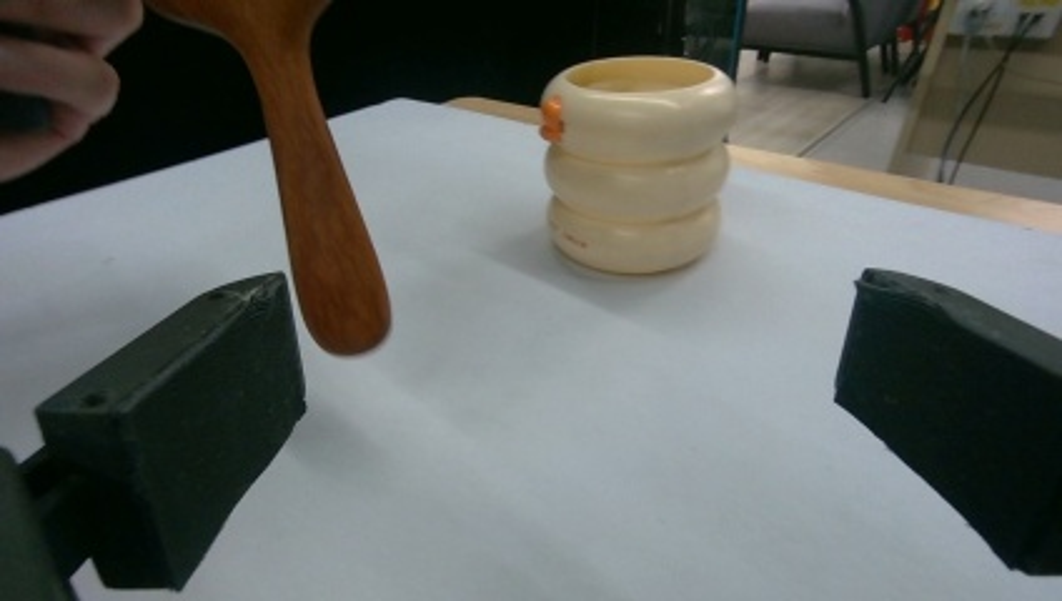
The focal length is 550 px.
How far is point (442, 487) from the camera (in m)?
0.20
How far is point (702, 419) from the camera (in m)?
0.22
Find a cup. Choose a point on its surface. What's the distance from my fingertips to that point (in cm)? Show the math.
Where the fingertips would meet: pixel (573, 331), depth ≈ 11.2 cm
Cup: pixel (639, 111), depth ≈ 25.4 cm
Forward = object depth - fingertip depth = 25.4 - 11.2 = 14.2 cm
Right of the fingertips ≈ 4.2 cm
Down from the fingertips ≈ -9.5 cm
Total distance = √(forward² + right² + down²) = √(14.2² + 4.2² + (-9.5)²) = 17.6 cm
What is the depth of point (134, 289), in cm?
32.9
